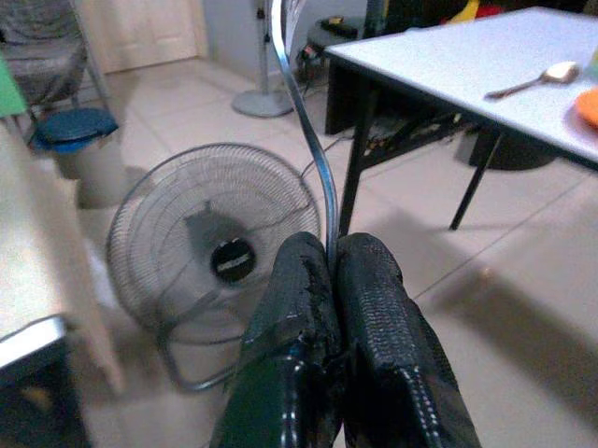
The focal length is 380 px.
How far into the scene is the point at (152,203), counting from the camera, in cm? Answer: 69.6 centimeters
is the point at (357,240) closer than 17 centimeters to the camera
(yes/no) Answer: Yes
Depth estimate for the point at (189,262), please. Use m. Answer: 0.754 meters
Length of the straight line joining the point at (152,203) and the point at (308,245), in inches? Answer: 26.4 inches
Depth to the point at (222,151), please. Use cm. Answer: 71.4 centimeters
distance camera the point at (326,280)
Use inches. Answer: 2.9 inches
